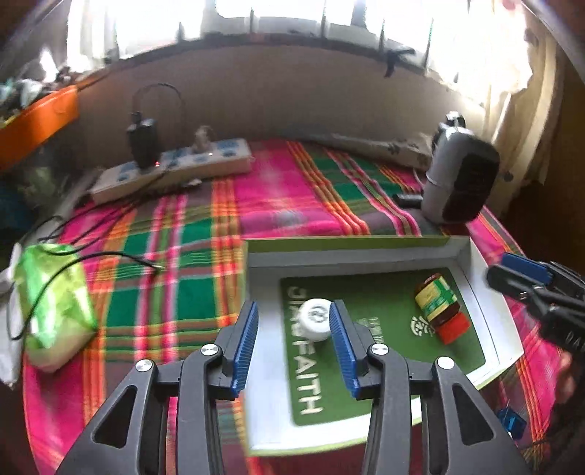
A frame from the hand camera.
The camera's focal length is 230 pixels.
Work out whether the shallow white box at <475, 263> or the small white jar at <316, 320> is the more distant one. The shallow white box, it's more distant.
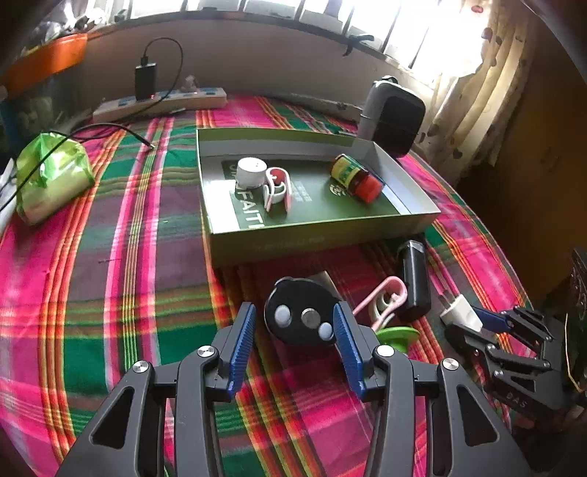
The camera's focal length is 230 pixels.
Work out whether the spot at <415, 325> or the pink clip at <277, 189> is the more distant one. The pink clip at <277, 189>, it's more distant.
